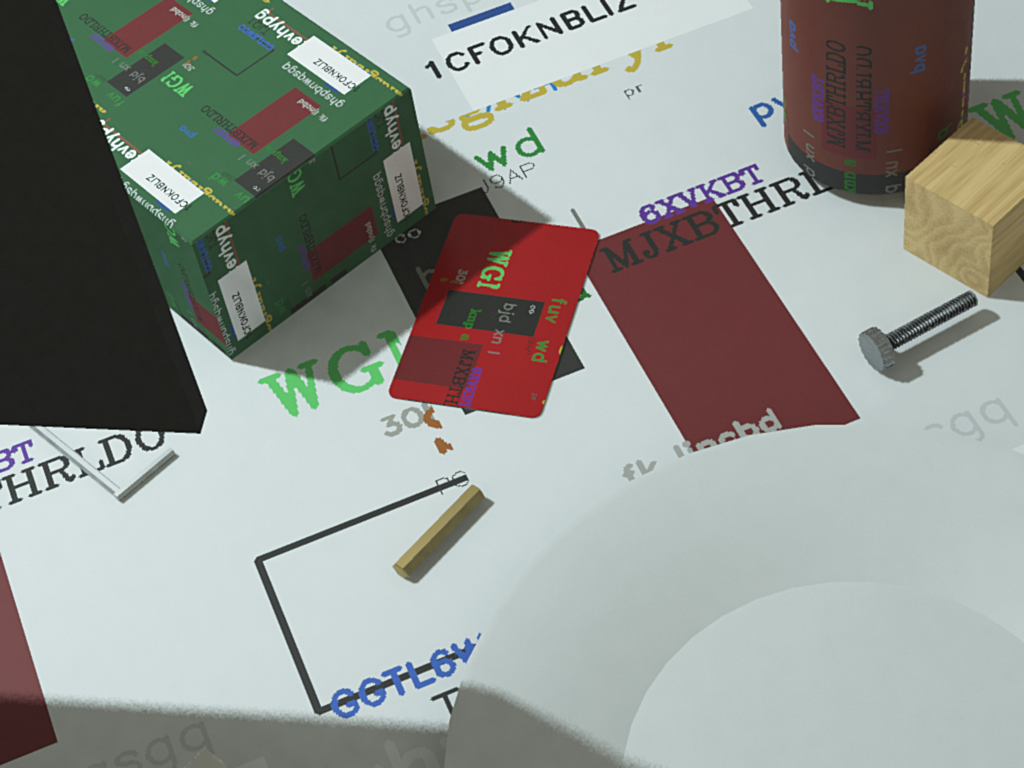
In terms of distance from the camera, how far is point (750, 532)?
666 millimetres

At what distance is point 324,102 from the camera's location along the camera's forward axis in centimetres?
73.8

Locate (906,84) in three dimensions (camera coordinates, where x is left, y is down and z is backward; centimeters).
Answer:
(-13.1, -9.9, -71.5)

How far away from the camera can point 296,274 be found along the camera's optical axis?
749 mm

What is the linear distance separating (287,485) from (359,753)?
106 mm

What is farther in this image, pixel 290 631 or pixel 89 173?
pixel 290 631

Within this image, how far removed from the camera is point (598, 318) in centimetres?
74.2

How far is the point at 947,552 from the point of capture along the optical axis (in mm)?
656

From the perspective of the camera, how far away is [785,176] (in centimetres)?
77.4

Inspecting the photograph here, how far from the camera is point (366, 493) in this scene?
0.707 m

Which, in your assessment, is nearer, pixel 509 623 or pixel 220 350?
pixel 509 623

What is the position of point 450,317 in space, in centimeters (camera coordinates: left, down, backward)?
(2.1, -2.3, -74.9)

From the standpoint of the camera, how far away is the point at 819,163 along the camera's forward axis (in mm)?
755

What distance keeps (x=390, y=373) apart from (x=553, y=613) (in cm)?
12.5

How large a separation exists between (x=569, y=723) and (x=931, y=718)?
4.14 inches

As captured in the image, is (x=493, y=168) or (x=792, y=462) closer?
(x=792, y=462)

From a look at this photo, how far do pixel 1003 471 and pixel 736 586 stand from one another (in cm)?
8.9
